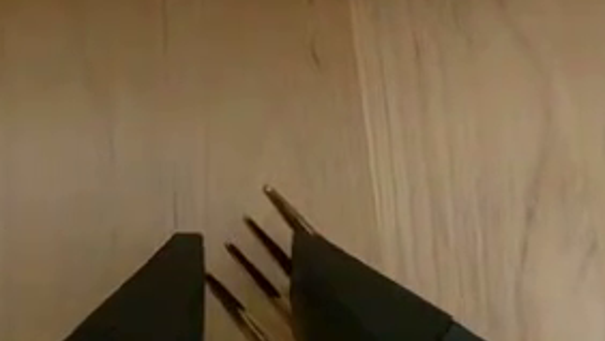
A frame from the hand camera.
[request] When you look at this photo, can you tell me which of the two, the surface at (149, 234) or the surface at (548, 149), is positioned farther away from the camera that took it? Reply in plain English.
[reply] For the surface at (149, 234) versus the surface at (548, 149), the deeper object is the surface at (548, 149).
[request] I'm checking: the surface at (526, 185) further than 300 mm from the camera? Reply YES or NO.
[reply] NO
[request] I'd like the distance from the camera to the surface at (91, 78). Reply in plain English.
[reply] The scene depth at the surface at (91, 78) is 112 mm.
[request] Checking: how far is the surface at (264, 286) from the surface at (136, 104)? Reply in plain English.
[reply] As the crow flies, the surface at (264, 286) to the surface at (136, 104) is 37 mm.
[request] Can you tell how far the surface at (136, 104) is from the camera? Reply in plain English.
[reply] The camera sees the surface at (136, 104) at a depth of 114 mm.
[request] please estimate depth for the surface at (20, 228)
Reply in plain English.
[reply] From where the picture was taken, the surface at (20, 228) is about 105 mm away.
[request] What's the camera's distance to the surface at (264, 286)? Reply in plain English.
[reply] The image puts the surface at (264, 286) at a depth of 118 mm.
